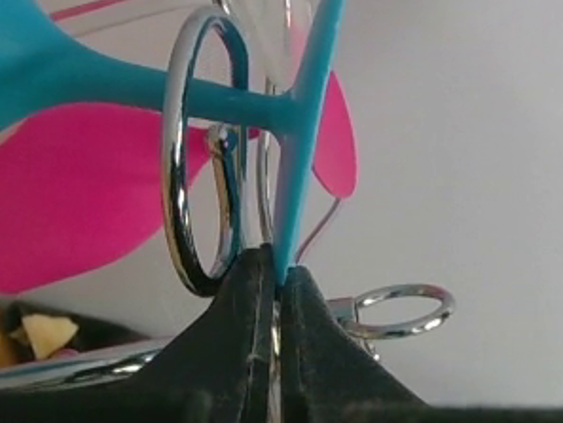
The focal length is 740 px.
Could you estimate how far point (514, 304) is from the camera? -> Around 595mm
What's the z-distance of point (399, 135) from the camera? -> Around 524mm
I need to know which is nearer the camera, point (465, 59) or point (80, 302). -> Point (465, 59)
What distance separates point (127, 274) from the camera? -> Around 608mm
